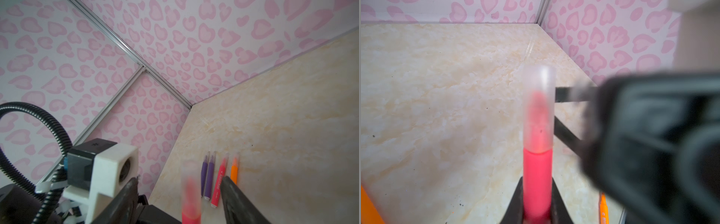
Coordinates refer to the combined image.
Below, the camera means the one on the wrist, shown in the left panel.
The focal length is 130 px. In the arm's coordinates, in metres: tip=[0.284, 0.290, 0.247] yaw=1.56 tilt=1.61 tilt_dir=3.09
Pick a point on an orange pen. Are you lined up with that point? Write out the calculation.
Orange pen: at (235, 170)
Going straight down, the gripper lands at: (186, 189)
Gap right in the image ≈ -0.032 m (measured in the arm's xy plane; from this camera angle, the point appears right of the landing spot)
Gap up in the image ≈ 0.169 m
Image right, in the arm's axes = (cos(yaw), sin(yaw)) = (cos(1.56), sin(1.56)) = (0.011, 1.000)
Image up, in the arm's axes = (-sin(yaw), cos(yaw)) = (-1.000, 0.011)
Move = gap right × image right + gap up × image up = -0.032 × (0.011, 1.000) + 0.169 × (-1.000, 0.011) = (-0.169, -0.030) m
Target = tip + move = (0.284, 0.290) + (-0.169, -0.030) = (0.115, 0.260) m
Length of the move = √((-0.169)² + (-0.030)²) = 0.172 m
Lined up (within 0.02 m)? 0.172 ≥ 0.02, so no
